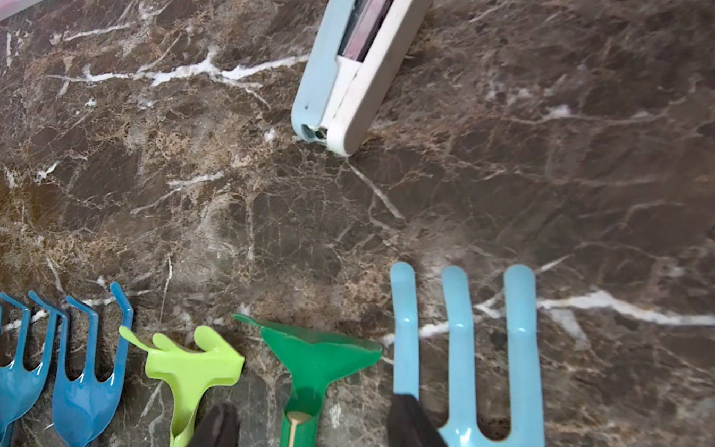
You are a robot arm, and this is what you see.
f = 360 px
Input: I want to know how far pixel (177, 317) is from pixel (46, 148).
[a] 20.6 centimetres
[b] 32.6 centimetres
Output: a
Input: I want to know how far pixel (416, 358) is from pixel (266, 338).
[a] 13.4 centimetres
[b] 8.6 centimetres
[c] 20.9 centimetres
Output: b
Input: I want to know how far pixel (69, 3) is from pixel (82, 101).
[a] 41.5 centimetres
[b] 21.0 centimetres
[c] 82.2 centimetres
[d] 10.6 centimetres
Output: d
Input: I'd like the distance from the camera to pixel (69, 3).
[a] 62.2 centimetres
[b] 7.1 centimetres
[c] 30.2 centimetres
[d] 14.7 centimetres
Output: c
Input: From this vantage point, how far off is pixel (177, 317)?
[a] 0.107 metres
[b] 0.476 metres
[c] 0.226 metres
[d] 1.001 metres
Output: c
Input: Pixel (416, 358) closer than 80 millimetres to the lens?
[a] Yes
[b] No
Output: b
